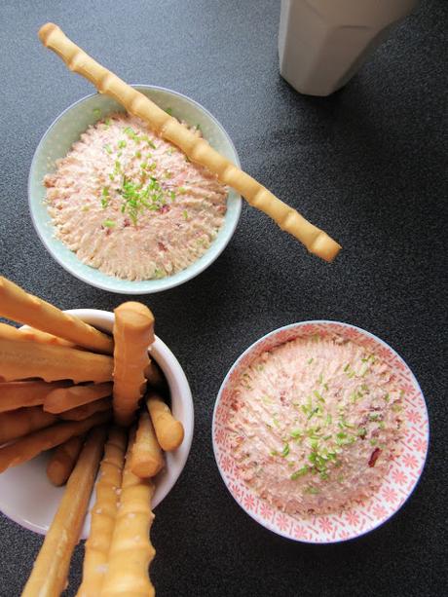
- Can you tell how far the pale yellow breadstick at (x=188, y=142) is from the camera (centimeters)? Number only.
= 50.9
- What's the camera's distance to the salmon rillettes dip at (x=133, y=201) (centimeters)? Number only.
= 50.5
- What's the range from the camera to the light blue bowl at (x=61, y=147) (centimeters)? Number only.
= 52.8
